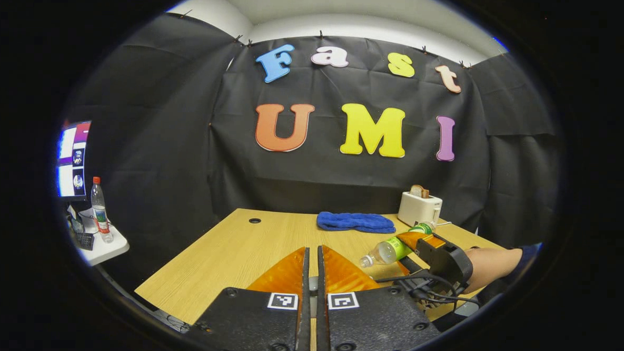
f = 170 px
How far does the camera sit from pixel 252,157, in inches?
About 31.0 inches from the camera.

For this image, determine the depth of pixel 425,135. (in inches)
28.1 inches from the camera.

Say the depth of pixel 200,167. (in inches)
Maybe 28.6 inches.

